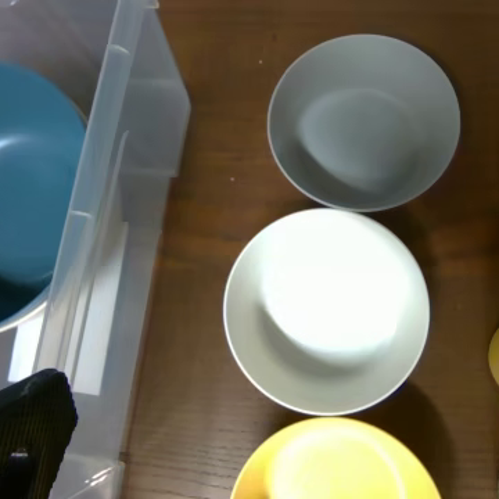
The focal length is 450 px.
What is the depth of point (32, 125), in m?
0.30
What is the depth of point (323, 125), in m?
0.33
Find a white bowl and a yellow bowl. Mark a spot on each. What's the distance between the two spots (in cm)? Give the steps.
White bowl: pixel (327, 305), depth: about 30.4 cm
Yellow bowl: pixel (330, 458), depth: about 28.7 cm
Offset in the image plane: about 9.6 cm
Depth offset = 30.4 - 28.7 = 1.7 cm
Distance = sqrt(offset in the image plane^2 + depth offset^2) = sqrt(9.6^2 + 1.7^2) = 9.7 cm
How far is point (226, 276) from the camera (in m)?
0.32
